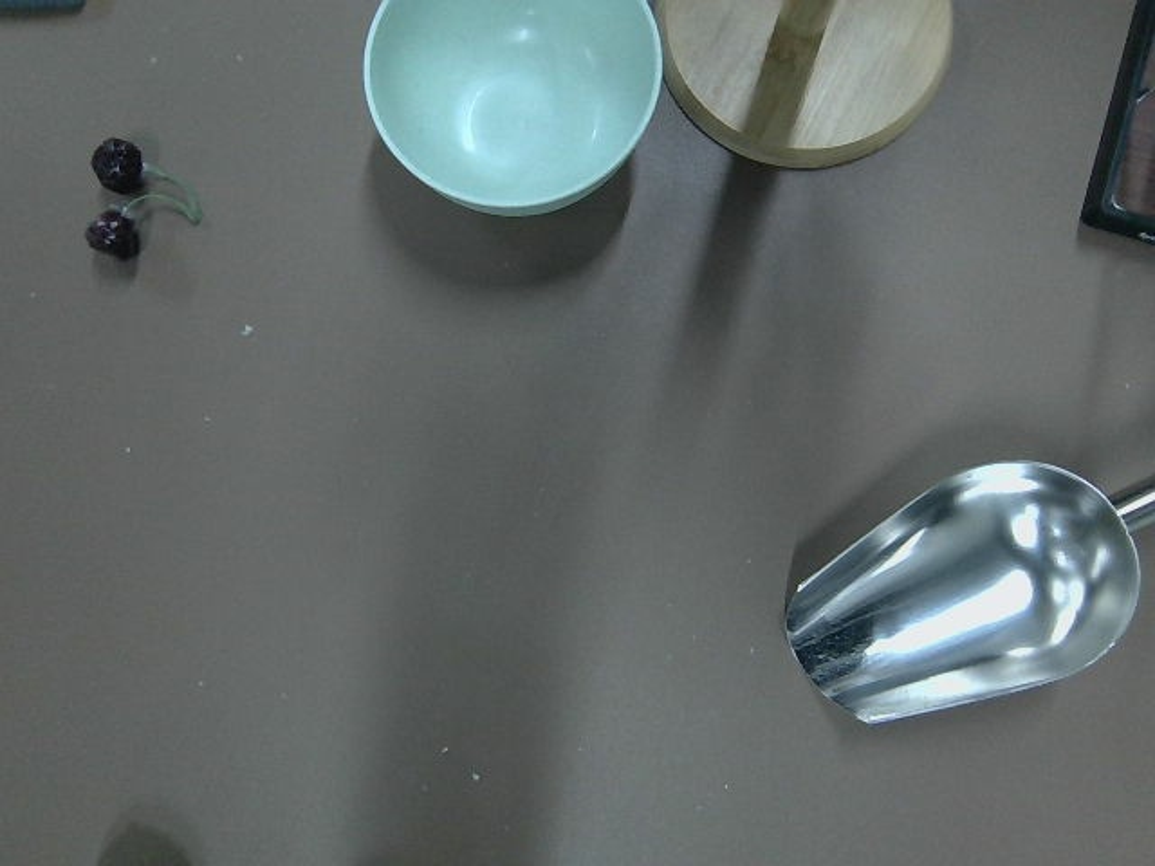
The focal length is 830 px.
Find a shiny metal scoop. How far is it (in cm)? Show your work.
Position in the image: (997, 585)
Opposite edges: (951, 478), (1002, 693)
Apparent size = √((1002 − 951)² + (693 − 478)²) = 221 px
Real size ≈ 9.9 cm
Distance = focal length × real size ÷ apparent size = 830 × 9.9 ÷ 221 = 37.2 cm
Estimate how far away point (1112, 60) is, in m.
0.425
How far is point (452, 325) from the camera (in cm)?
41.9
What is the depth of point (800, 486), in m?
0.406
